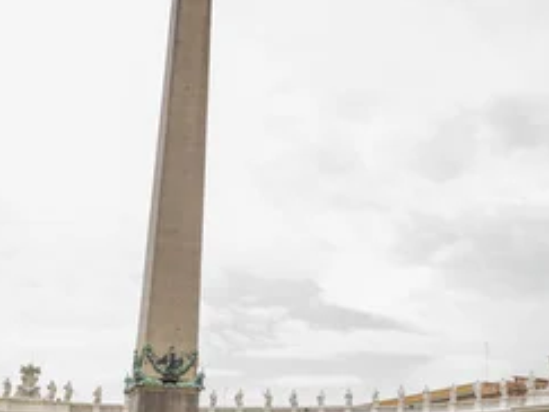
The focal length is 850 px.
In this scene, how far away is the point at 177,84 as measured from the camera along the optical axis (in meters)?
18.2

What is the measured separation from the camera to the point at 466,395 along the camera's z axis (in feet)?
223

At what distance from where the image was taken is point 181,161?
17650 mm

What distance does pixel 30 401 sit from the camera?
63.3m

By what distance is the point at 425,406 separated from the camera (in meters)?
58.5

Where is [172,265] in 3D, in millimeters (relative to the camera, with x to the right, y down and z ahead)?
(-1876, 1170, 16770)

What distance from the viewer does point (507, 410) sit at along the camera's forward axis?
5454cm

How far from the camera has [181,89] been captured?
716 inches

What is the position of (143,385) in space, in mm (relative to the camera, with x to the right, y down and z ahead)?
(-2335, 3279, 15877)

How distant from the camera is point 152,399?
1593 centimetres

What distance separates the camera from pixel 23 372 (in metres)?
65.5

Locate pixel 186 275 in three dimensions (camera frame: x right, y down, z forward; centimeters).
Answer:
(-163, 134, 1677)
